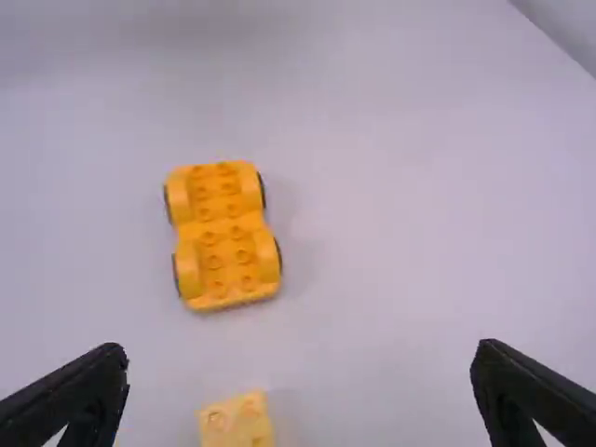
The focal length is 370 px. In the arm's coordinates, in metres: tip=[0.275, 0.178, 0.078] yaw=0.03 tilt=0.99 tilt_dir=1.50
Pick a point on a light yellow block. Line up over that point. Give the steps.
Light yellow block: pixel (237, 422)
Spot straight below the gripper: (272, 402)
Offset right in the picture ≈ -0.017 m
Offset up in the picture ≈ -0.011 m
Picture right, in the arm's axes = (cos(yaw), sin(yaw)) = (cos(0.03), sin(0.03)) = (1.000, 0.030)
Picture up, in the arm's axes = (-sin(yaw), cos(yaw)) = (-0.030, 1.000)
Move = offset right × picture right + offset up × picture up = -0.017 × (1.000, 0.030) + (-0.011) × (-0.030, 1.000) = (-0.017, -0.012) m
New position = tip + move = (0.275, 0.178) + (-0.017, -0.012) = (0.258, 0.166) m
Length of the move = √((-0.017)² + (-0.012)²) = 0.021 m
Lined up before the move (within 0.02 m)? 0.021 ≥ 0.02, so no
